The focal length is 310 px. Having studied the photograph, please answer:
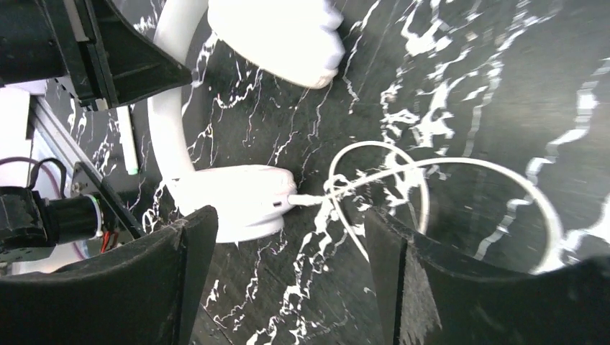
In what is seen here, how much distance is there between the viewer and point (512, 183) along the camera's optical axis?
0.170m

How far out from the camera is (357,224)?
0.737 feet

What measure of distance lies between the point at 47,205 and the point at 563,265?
0.523m

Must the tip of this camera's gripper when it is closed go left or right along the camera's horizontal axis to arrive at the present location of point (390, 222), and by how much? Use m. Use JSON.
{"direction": "right", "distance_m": 0.040}

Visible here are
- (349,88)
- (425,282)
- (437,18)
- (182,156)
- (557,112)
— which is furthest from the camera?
(182,156)

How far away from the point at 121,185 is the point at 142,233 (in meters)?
0.074

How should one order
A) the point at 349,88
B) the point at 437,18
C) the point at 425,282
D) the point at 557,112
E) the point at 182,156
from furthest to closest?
the point at 182,156, the point at 349,88, the point at 437,18, the point at 557,112, the point at 425,282

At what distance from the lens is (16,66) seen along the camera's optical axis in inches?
7.50

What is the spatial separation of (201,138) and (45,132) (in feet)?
1.484

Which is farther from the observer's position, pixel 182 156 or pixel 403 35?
pixel 182 156

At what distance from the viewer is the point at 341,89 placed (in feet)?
0.734

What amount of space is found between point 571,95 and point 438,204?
86 millimetres

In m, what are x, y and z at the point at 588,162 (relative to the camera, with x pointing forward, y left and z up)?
(0.151, -0.139, 0.006)

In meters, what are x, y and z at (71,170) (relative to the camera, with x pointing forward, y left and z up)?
(0.512, 0.389, 0.008)

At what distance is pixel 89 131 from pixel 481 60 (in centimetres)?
51.1

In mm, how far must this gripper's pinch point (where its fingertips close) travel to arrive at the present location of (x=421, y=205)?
95

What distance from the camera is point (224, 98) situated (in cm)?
29.2

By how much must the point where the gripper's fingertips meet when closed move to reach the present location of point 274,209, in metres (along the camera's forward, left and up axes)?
(0.067, 0.014, -0.006)

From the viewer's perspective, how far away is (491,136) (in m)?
0.174

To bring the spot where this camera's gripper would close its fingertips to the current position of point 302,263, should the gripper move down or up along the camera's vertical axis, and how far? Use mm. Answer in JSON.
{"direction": "down", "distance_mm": 54}

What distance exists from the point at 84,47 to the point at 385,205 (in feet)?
0.753

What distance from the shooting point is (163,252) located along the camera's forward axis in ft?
0.303

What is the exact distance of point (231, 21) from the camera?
197 mm

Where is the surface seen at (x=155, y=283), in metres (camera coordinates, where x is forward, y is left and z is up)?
(0.087, 0.042, -0.030)

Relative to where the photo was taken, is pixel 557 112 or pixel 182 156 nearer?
pixel 557 112

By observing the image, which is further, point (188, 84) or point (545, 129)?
point (188, 84)

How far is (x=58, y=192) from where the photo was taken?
52.0 centimetres
